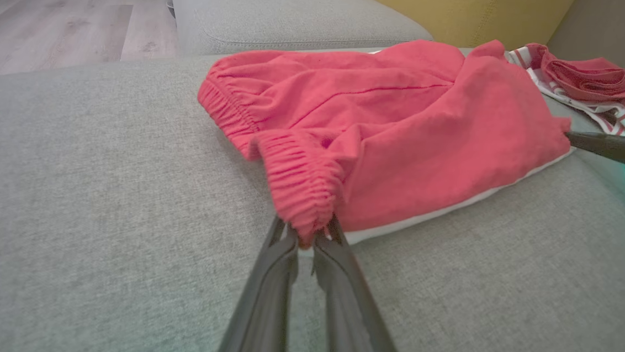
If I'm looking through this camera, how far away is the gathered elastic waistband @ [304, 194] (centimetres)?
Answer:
~9.1 centimetres
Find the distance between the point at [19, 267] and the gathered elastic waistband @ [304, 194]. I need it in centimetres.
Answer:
~12.3 centimetres
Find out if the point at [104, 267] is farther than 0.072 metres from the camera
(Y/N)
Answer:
Y
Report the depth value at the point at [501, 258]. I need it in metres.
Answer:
~0.139 metres
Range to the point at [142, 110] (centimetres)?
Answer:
~19.0 centimetres
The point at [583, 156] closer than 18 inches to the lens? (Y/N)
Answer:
Y
